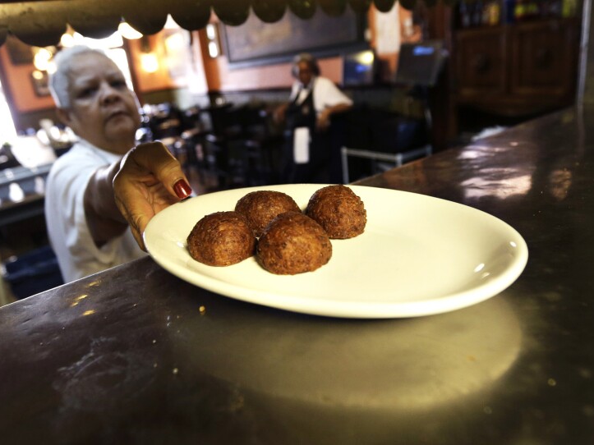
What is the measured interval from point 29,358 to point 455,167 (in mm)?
1181

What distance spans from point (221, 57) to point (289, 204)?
891 cm

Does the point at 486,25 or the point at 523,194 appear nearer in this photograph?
the point at 523,194

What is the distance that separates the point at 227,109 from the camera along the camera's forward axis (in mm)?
7379

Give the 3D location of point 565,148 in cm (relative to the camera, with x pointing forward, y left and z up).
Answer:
(146, -85, 24)

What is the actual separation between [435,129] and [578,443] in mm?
4753

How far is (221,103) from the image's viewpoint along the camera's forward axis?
8.81 m

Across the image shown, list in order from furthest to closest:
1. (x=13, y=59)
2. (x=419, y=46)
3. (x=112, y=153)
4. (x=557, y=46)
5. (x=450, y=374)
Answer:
(x=13, y=59)
(x=419, y=46)
(x=557, y=46)
(x=112, y=153)
(x=450, y=374)

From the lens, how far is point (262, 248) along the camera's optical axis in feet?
2.22

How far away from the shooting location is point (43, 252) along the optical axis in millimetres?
2803

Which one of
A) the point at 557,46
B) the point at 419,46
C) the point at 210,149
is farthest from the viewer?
the point at 210,149

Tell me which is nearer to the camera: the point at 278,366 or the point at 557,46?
the point at 278,366

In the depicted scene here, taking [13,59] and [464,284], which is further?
[13,59]

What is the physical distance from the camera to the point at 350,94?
215 inches

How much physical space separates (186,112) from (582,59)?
7473 mm

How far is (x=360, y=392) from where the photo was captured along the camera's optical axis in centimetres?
48

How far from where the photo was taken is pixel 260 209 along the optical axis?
0.82 m

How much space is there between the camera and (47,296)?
0.72 metres

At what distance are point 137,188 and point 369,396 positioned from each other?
86 cm

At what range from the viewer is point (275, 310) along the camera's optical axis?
2.11 feet

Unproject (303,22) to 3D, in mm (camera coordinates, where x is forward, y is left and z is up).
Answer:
(6015, -83, 2679)

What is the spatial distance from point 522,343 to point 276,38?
7.01m

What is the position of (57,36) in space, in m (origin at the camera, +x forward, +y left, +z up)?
(0.88, 0.48, 0.37)
